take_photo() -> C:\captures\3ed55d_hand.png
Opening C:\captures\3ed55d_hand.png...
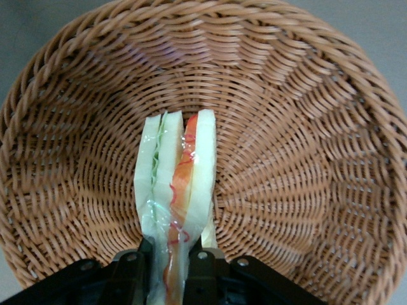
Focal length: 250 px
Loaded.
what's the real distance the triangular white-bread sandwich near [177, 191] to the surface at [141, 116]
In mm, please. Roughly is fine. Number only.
81

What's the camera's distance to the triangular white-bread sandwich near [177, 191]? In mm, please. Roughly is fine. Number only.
142

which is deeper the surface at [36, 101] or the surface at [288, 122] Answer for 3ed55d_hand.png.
surface at [288, 122]

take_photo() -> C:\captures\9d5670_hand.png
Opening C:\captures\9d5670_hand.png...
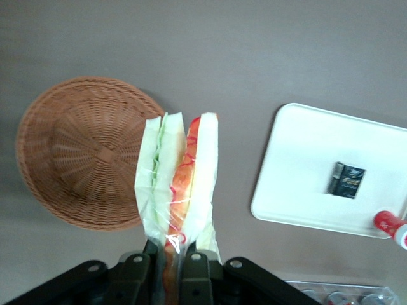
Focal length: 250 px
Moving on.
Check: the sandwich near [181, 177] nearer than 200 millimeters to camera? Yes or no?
Yes

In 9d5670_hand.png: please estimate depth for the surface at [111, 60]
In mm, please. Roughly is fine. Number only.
458

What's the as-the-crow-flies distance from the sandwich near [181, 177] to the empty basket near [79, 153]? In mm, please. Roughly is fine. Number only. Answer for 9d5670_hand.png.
423

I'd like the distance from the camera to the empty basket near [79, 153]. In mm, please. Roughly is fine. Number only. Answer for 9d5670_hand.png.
485

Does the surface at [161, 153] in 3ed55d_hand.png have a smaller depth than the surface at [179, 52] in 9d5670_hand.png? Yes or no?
Yes

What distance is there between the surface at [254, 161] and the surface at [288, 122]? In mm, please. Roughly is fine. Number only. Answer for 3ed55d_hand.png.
39

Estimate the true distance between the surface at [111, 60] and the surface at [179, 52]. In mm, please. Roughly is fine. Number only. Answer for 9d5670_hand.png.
128

